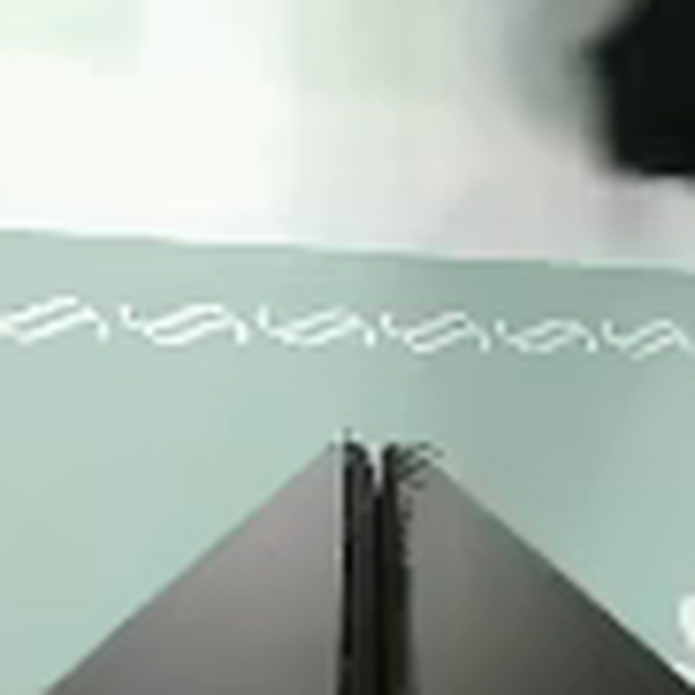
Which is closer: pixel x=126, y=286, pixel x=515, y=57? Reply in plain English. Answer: Pixel x=126, y=286 is in front.
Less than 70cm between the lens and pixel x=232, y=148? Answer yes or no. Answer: yes
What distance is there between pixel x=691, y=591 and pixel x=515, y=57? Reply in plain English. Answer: They're about 14.7cm apart.
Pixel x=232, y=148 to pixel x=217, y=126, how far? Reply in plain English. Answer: Straight line: 0.6cm.
